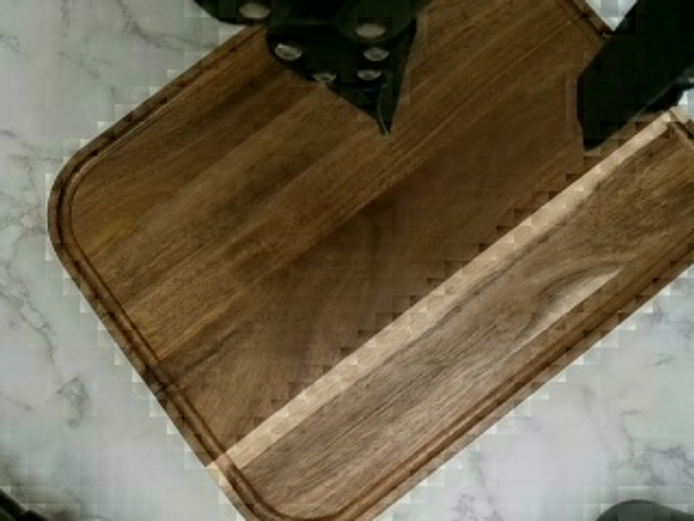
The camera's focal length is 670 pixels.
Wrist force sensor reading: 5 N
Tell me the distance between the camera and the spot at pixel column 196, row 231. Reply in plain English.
That's 45.5 cm.
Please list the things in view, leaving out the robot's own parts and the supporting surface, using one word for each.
Board
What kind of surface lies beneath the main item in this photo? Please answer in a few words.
A white, grey-veined marble-patterned surface
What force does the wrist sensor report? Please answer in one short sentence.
The wrist sensor reports a force of 5 N.
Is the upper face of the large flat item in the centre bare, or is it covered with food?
The upper face of the item is bare.
